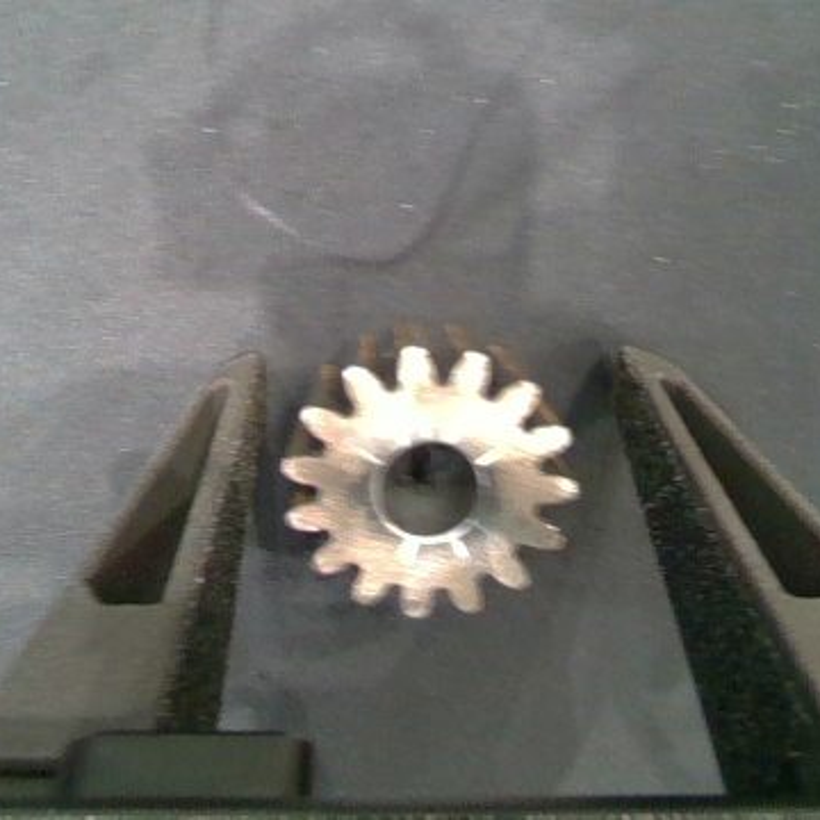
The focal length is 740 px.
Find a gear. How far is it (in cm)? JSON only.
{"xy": [431, 481], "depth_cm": 11.2}
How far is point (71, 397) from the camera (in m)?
0.13
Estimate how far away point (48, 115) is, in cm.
11.6
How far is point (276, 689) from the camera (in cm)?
14.5
